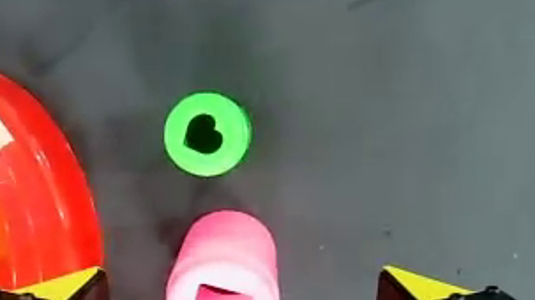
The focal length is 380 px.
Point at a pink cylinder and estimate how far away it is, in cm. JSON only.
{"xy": [221, 283], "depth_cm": 10.4}
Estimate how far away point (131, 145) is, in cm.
15.7
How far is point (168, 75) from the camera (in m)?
0.156
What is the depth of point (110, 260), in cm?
15.9
